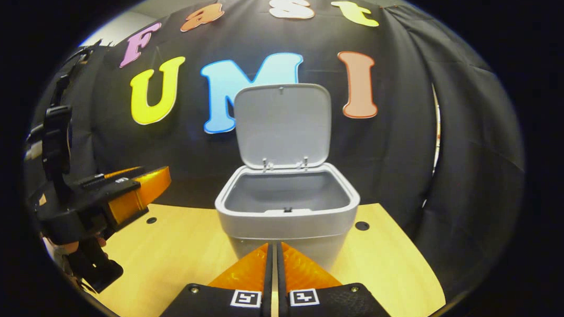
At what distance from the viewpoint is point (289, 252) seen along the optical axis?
116 mm

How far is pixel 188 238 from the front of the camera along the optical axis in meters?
0.455

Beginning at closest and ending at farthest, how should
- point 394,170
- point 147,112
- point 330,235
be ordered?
1. point 330,235
2. point 147,112
3. point 394,170

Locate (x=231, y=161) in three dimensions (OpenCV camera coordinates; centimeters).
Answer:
(-17.6, 1.2, 57.1)

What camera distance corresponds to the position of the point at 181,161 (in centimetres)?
56.8

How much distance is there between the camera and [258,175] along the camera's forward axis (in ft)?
1.198

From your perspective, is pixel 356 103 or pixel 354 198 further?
pixel 356 103

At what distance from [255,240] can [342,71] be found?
602 mm

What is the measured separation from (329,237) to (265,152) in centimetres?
23.8

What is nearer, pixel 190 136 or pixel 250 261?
pixel 250 261

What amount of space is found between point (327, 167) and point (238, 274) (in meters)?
0.313

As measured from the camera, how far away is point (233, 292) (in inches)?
2.08

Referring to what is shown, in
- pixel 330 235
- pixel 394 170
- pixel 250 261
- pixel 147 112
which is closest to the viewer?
pixel 250 261

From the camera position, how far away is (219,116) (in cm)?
51.2

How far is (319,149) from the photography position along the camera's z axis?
0.361m

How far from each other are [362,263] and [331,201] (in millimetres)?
244

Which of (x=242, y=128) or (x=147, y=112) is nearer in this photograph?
(x=242, y=128)

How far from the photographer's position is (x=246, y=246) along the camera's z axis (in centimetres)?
20.0

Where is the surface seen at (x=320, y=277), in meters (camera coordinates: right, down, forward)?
(0.025, 0.081, 0.075)

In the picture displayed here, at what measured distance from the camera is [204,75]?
473mm

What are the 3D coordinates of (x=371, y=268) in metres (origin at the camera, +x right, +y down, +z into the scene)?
(0.245, 0.320, 0.305)

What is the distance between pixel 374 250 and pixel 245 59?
0.798 m

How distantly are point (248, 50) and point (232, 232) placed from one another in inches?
23.91
